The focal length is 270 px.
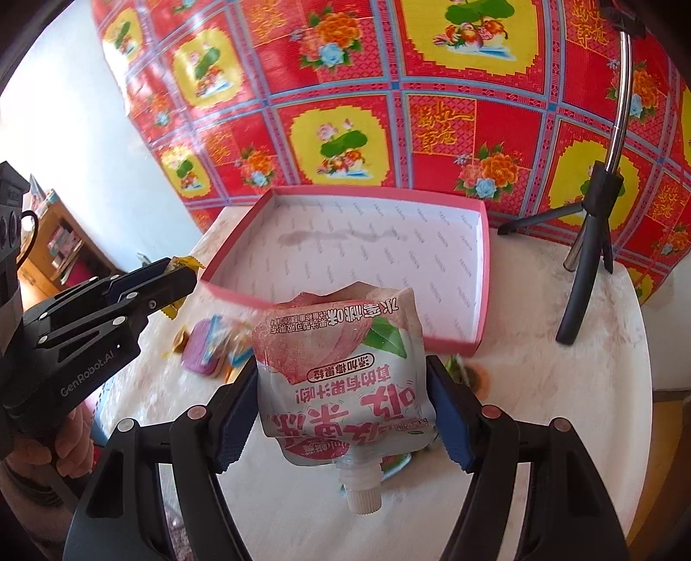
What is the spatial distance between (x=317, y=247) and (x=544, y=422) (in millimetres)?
285

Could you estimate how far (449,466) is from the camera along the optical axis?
148 mm

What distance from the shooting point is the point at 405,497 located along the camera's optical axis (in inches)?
5.52

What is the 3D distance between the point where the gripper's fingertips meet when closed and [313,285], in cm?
14.6

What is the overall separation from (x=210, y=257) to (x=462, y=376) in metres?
0.33

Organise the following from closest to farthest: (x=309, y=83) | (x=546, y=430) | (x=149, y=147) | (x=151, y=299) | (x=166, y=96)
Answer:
(x=546, y=430) → (x=151, y=299) → (x=309, y=83) → (x=166, y=96) → (x=149, y=147)

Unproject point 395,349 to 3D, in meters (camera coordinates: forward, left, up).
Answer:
(0.095, -0.018, -0.022)

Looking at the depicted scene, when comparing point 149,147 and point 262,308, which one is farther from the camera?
point 149,147

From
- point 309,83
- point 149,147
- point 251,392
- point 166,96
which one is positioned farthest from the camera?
point 149,147

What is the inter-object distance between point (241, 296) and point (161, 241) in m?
0.63

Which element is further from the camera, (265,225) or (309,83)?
(265,225)

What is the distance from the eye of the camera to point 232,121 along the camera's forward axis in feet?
0.87

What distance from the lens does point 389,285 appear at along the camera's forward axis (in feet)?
0.81

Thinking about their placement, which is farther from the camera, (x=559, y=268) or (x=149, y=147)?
(x=149, y=147)

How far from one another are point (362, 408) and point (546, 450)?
6.8 centimetres

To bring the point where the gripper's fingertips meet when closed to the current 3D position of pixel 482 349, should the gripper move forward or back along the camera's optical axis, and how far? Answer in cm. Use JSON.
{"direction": "forward", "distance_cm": 6.7}

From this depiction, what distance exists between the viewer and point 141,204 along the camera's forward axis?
1.698 ft

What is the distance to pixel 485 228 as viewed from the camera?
0.763 feet

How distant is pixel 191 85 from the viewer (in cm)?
22.4

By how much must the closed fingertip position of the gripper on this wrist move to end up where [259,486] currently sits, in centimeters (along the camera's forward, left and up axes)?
(2.9, 6.9, -12.0)

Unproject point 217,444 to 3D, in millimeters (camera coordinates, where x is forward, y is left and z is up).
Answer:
(60, 37, -45)

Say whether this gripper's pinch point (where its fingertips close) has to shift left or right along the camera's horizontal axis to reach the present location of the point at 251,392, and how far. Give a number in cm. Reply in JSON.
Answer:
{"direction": "left", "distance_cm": 3.7}

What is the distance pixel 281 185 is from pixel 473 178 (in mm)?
248

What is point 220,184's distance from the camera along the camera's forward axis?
0.37 metres

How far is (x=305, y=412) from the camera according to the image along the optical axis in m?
0.09

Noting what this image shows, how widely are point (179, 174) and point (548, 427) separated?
0.55m

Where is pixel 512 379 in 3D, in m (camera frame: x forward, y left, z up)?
(0.174, -0.134, -0.073)
